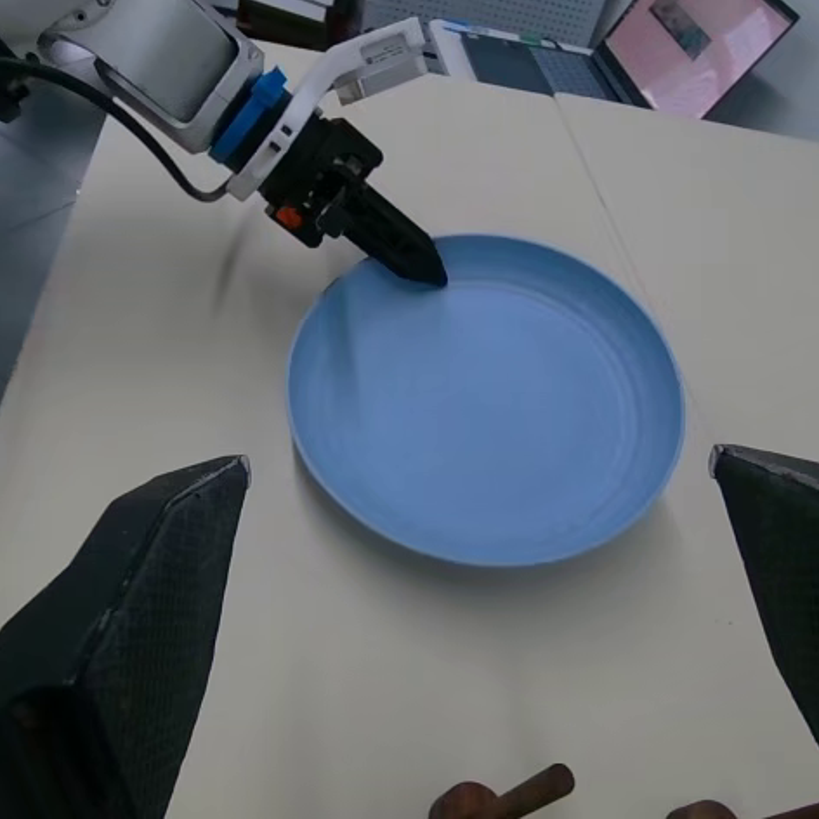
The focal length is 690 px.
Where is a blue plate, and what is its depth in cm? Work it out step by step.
Position in the image: (490, 419)
Edges: (288, 400), (681, 400)
Size in the image = 681 - 288 = 393 px
Physical size: about 19.9 cm
Depth = focal length * physical size / size in the image = 690 * 19.9 / 393 = 34.9 cm
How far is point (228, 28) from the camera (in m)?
0.30
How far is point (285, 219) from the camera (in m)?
0.35
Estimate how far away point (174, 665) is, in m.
0.07
